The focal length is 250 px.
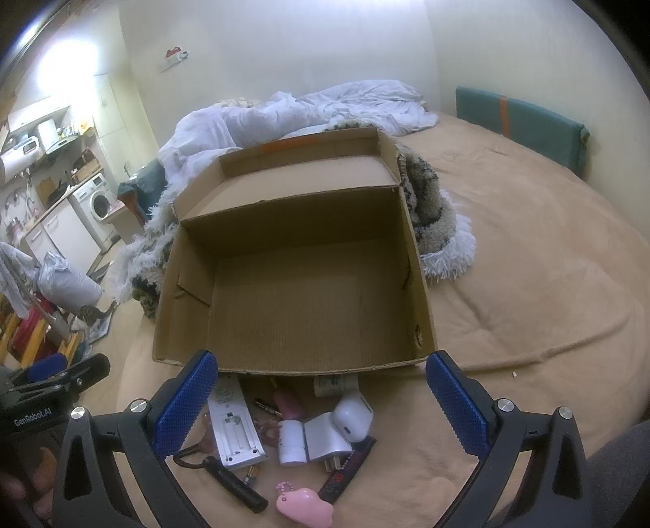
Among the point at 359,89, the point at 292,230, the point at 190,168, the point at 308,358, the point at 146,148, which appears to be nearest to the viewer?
the point at 308,358

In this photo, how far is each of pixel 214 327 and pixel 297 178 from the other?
0.776ft

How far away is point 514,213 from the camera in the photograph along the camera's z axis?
0.409 metres

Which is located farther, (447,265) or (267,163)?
(267,163)

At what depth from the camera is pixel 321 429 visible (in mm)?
207

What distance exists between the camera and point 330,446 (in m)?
0.189

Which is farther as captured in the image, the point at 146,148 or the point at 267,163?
the point at 146,148

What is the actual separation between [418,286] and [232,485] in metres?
0.268

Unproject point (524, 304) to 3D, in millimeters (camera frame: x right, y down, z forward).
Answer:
(281, 32, 266)

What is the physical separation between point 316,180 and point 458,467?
1.177ft

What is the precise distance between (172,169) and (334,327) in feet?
1.947

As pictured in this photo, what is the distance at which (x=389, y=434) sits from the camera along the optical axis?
0.689 feet

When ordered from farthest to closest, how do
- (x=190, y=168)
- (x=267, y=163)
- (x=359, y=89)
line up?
(x=359, y=89) → (x=190, y=168) → (x=267, y=163)

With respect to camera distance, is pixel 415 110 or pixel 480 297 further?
pixel 415 110

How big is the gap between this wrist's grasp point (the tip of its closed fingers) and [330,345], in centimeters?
16.8

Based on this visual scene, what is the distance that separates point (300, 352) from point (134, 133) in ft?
12.402

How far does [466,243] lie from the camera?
12.72 inches

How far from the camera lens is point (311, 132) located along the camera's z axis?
2.788 feet

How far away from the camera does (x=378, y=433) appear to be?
213 millimetres

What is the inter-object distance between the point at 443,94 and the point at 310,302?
1.854 m

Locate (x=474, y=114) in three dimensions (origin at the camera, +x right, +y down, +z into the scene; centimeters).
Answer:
(83.6, -92.9, 96.5)

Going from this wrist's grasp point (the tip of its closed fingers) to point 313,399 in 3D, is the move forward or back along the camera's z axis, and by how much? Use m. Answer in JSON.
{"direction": "forward", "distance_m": 0.124}

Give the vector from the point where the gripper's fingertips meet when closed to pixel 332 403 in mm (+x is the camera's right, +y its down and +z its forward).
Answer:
(8, 94, 118)

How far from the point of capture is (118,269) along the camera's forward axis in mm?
401

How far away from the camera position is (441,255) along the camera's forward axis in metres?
0.325

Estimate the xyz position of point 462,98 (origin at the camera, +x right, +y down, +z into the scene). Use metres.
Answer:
(0.805, -1.062, 0.993)

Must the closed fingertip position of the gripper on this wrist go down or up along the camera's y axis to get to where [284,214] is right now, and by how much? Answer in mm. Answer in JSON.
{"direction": "up", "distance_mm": 117}
